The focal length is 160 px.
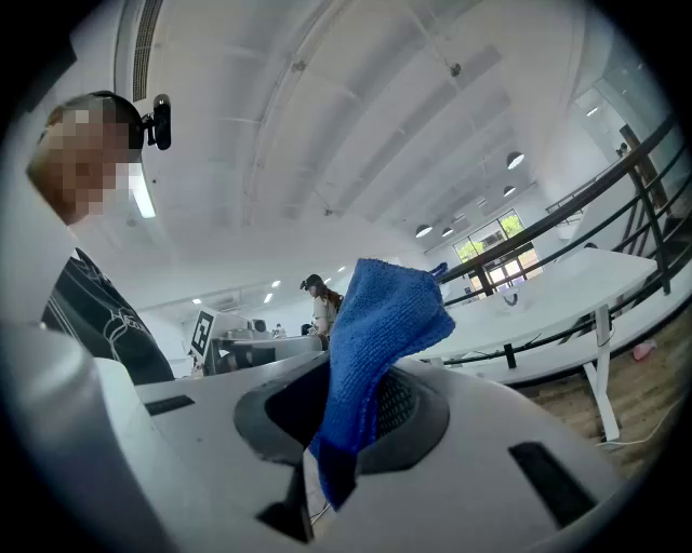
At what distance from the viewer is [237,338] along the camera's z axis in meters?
0.18

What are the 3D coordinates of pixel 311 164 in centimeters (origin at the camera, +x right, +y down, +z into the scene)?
(-64.2, -208.4, 274.3)

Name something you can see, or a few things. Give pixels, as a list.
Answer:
- mug (508, 300)

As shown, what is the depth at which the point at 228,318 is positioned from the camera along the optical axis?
186 millimetres

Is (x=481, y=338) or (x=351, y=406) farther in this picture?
(x=481, y=338)

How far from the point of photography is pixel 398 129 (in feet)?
8.82

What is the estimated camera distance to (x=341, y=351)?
8.6cm

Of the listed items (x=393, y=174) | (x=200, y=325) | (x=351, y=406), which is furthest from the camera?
(x=393, y=174)

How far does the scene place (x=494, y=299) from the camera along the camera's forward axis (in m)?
0.79

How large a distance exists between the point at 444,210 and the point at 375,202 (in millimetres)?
3093

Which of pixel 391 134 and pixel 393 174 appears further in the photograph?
pixel 393 174

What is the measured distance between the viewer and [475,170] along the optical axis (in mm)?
3973

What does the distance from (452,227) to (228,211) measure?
7.67 m

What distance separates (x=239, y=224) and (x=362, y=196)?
3179mm

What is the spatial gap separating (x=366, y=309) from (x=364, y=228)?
212.07 inches

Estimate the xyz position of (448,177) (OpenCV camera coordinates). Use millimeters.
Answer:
(3239, -3058, 4243)

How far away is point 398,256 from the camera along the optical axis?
6261 mm

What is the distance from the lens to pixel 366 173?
12.091 feet
